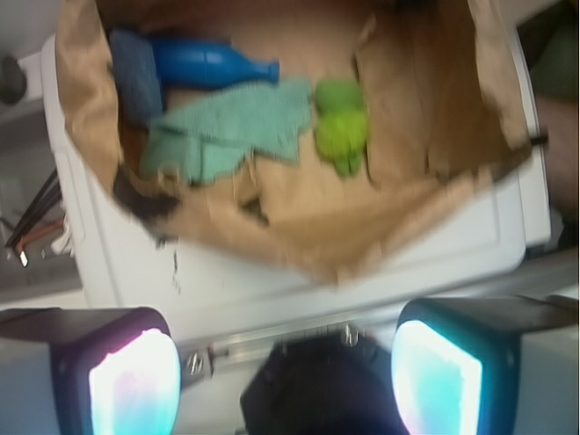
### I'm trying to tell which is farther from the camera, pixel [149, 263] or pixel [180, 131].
pixel [149, 263]

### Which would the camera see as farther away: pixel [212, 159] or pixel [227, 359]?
pixel [227, 359]

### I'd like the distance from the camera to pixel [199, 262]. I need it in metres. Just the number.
0.240

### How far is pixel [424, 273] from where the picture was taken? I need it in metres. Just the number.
0.239

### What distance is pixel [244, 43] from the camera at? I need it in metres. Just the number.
0.217

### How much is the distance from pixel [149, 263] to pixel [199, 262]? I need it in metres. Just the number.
0.041

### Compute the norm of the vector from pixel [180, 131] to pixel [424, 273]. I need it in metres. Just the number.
0.215

